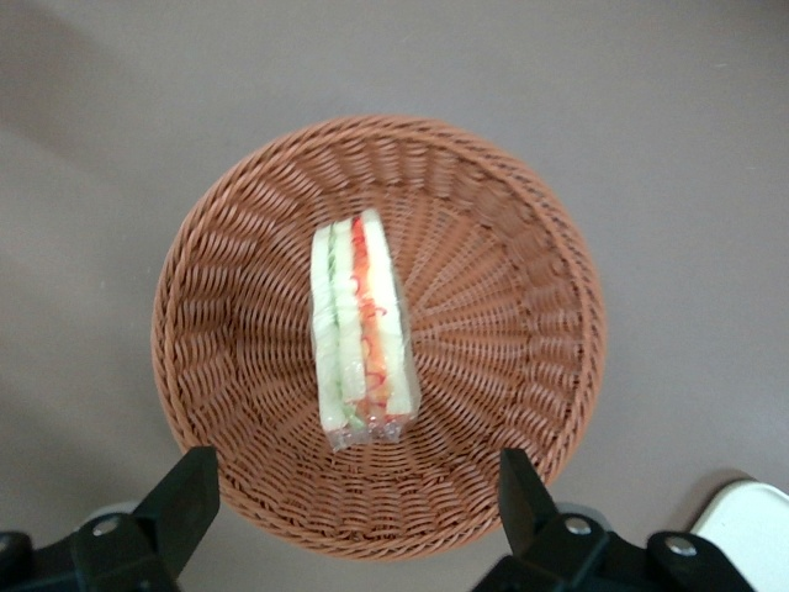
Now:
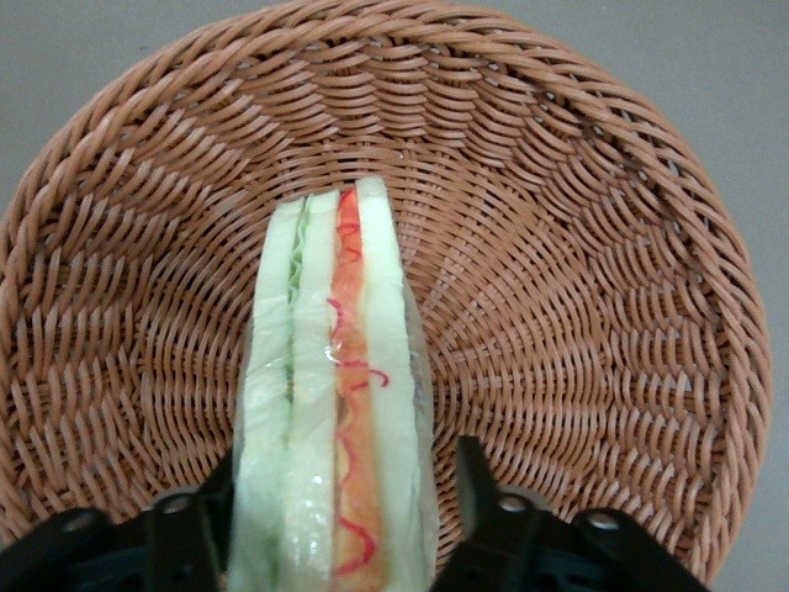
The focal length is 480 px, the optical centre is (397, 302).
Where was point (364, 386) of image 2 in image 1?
[373, 315]
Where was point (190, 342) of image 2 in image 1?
[266, 317]
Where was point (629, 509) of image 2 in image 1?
[541, 398]
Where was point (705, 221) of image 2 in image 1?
[557, 221]
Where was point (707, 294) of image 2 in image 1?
[563, 260]
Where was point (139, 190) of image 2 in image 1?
[238, 227]
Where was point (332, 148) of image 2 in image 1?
[345, 193]
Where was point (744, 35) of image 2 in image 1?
[585, 108]
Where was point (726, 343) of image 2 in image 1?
[576, 287]
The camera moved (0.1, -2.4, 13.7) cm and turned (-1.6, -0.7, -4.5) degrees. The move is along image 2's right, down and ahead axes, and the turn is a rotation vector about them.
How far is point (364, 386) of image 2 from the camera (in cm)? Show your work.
In image 1: (373, 315)
Lens distortion: small
Without the rotation = (373, 315) rotated by (1.6, 0.7, 4.5) degrees = (378, 300)
Parallax in y = 300 − 386 = -86 px
Pixels from centre = 300 − 302 = -2 px
Depth = (focal length × move down − pixels from centre × move ahead) ÷ parallax = (480 × (-2.4) − (-2) × 13.7) ÷ (-86) = (-1152 − (-27.4)) ÷ (-86) = -1124.6 ÷ (-86) = 13.1 cm
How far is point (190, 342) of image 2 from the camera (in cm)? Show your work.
In image 1: (266, 317)
Lens distortion: small
Without the rotation = (266, 317) rotated by (1.6, 0.7, 4.5) degrees = (272, 294)
Parallax in x = 272 − 190 = 82 px
Pixels from centre = 272 − 397 = -125 px
Depth = (focal length × move right − pixels from centre × move ahead) ÷ parallax = (480 × 0.1 − (-125) × 13.7) ÷ 82 = (48 − (-1712.5)) ÷ 82 = 1760.5 ÷ 82 = 21.5 cm
